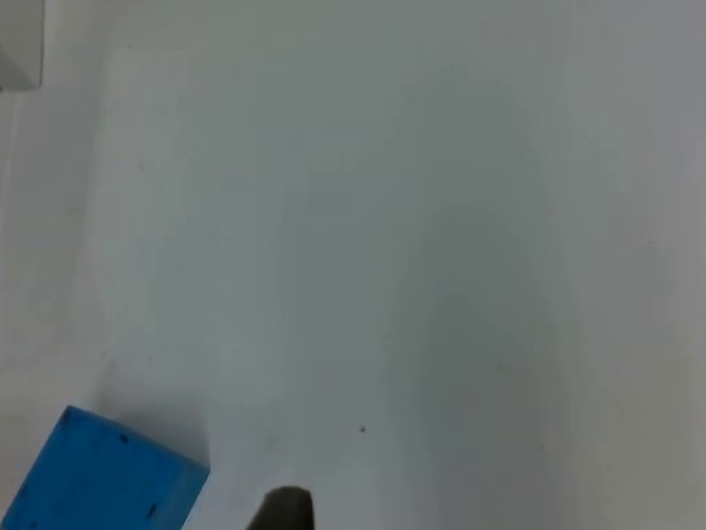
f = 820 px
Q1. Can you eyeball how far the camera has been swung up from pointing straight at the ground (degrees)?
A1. 19°

